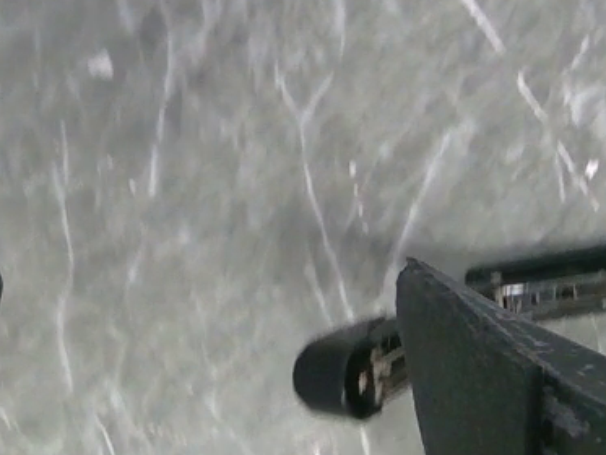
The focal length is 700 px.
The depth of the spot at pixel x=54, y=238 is 336 millimetres.
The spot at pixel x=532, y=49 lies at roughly 379 millimetres from the camera.
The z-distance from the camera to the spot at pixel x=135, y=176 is 343 millimetres.
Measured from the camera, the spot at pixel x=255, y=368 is 357 millimetres away.
